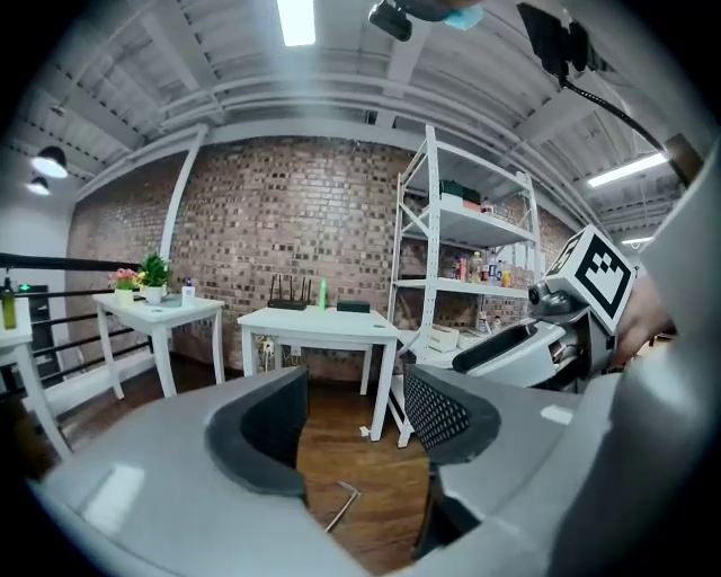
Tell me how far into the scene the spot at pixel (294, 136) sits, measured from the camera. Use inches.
The spot at pixel (294, 136) sits about 50.5 in away.
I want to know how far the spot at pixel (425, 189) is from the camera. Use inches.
53.8 in from the camera.
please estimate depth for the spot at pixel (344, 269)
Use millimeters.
Depth: 1366 mm.
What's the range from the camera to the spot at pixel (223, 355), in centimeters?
I'd say 123.9 cm.
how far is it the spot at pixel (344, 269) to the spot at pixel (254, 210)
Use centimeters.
Roughly 94.9 cm in a straight line.
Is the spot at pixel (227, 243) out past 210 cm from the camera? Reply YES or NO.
NO
